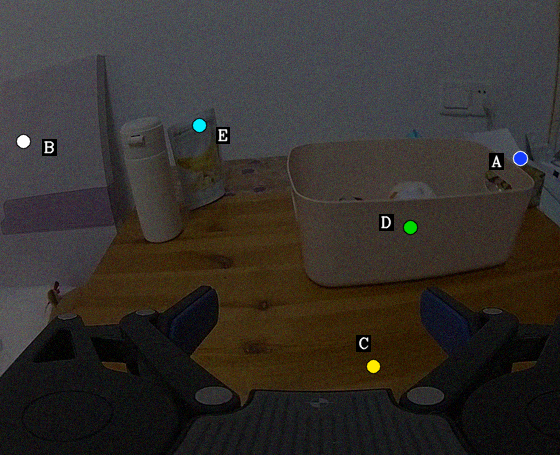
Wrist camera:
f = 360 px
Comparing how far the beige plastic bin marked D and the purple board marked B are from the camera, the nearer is the beige plastic bin.
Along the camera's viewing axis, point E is 58.9 cm out.
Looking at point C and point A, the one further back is point A.
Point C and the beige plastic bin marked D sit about 14.1 cm from each other.
